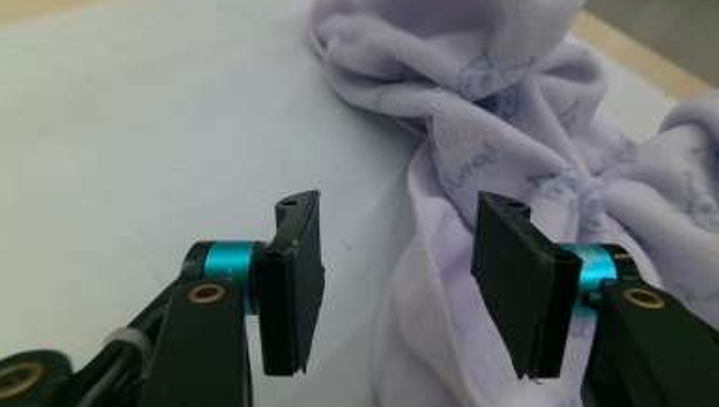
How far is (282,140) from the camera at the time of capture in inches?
7.47

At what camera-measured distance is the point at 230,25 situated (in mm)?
231

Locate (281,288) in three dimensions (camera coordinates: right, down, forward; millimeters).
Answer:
(-14, 15, 73)

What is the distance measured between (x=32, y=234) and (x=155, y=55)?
0.11 m

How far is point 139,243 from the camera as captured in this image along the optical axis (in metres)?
0.15

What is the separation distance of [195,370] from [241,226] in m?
0.11

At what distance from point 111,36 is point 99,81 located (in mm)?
34

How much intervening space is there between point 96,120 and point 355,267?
129 millimetres

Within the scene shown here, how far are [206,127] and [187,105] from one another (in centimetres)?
1.7

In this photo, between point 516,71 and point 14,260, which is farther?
point 516,71

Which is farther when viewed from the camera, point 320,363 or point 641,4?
point 641,4

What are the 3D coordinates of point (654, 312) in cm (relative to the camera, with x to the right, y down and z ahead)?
(4.7, 1.8, 6.5)

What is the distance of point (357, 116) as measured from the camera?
21.0 cm

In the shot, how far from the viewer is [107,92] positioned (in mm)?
185

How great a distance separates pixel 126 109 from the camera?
0.18m

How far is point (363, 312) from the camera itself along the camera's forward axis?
15.0 centimetres

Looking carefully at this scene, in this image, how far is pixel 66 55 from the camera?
19.2cm

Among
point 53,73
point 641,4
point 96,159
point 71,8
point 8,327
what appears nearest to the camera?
point 8,327

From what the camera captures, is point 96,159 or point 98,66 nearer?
point 96,159

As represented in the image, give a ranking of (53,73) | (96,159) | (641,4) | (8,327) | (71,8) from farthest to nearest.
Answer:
(641,4) → (71,8) → (53,73) → (96,159) → (8,327)

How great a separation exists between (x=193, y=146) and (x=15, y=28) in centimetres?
11.3

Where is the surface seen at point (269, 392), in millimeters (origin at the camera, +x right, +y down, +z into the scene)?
(-29, 60, 129)

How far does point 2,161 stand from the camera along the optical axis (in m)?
0.15
